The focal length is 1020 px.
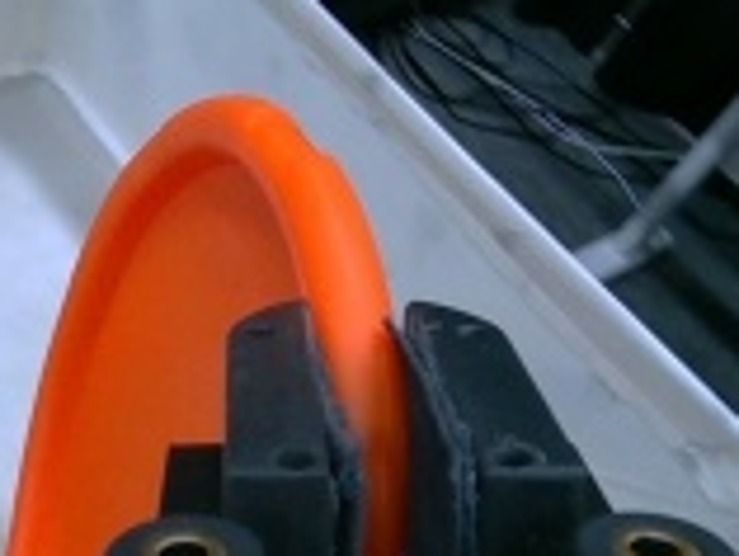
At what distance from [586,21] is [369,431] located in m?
2.235

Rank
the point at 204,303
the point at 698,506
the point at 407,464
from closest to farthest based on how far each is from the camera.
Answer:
the point at 407,464
the point at 204,303
the point at 698,506

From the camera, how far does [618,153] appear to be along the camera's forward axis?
2.122 m

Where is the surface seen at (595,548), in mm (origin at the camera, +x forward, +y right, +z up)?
(73, 16, -19)

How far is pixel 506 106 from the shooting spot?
6.841 feet

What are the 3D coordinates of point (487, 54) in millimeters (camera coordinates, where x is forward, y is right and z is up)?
(2167, 237, 461)

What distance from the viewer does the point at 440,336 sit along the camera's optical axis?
10.6 cm

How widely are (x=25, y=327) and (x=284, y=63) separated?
185mm

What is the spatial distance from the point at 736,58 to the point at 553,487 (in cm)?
205.4

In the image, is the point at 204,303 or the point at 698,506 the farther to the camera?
the point at 698,506

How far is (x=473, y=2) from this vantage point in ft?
7.400

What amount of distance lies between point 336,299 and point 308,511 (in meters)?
0.041

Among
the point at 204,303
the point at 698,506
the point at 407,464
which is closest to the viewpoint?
the point at 407,464

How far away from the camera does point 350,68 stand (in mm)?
460

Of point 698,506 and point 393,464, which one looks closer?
point 393,464

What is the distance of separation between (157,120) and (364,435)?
1.653 feet

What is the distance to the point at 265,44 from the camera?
500mm

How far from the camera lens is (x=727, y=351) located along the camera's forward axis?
187.2 cm

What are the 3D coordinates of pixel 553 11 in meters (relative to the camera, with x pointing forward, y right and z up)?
(2.266, 0.388, 0.570)

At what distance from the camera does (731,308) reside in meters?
1.952

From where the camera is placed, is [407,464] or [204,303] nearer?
[407,464]

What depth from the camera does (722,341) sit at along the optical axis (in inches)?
74.25

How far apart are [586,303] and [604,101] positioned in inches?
74.58
